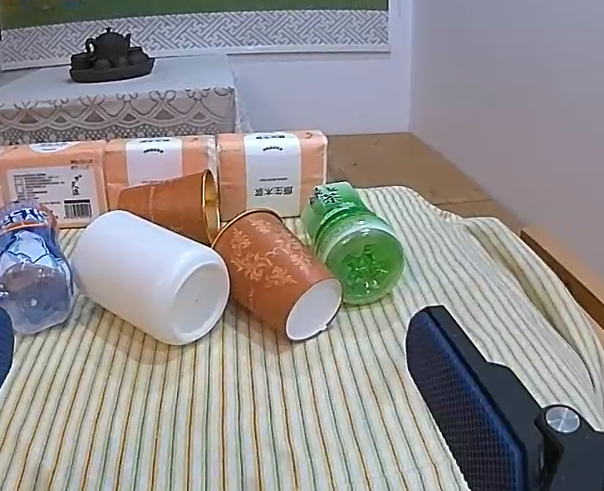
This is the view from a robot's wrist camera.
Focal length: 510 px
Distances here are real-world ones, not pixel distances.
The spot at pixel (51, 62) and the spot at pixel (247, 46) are 2.4 ft apart.
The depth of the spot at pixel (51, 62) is 5.3 ft.
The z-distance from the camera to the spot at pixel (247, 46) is 5.7 ft.
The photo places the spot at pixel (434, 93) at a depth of 5.6 ft.
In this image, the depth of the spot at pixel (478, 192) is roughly 4.7 ft.
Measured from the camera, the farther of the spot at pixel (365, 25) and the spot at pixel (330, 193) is the spot at pixel (365, 25).
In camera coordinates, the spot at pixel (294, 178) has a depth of 1.7 ft.
